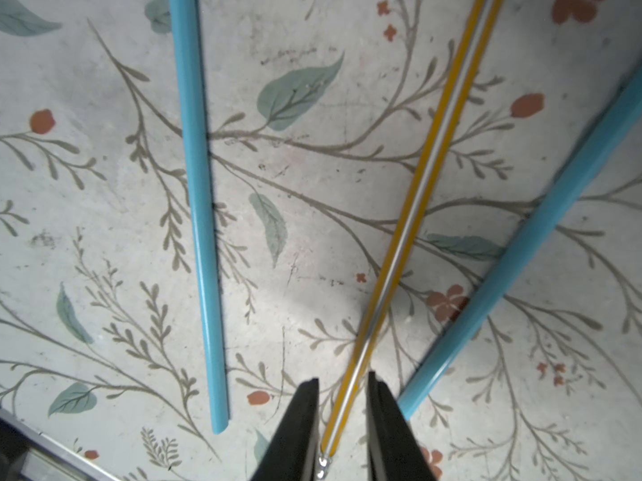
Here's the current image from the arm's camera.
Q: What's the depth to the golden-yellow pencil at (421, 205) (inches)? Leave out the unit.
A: 3.9
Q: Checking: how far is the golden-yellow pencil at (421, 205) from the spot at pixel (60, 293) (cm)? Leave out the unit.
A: 15.7
